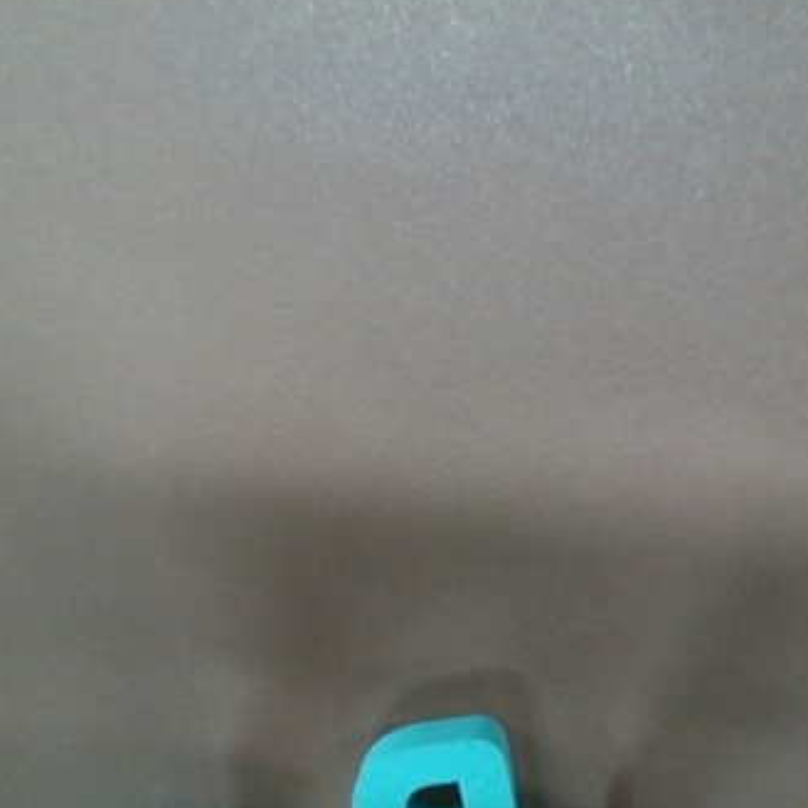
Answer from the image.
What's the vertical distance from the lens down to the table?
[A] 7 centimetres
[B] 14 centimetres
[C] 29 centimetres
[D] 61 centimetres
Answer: [B] 14 centimetres
